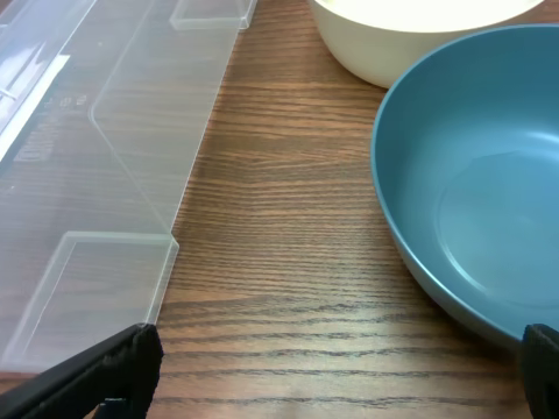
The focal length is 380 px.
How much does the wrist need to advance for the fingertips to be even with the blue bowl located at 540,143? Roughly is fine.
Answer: 0.15 m.
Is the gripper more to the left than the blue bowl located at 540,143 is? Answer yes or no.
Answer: Yes.
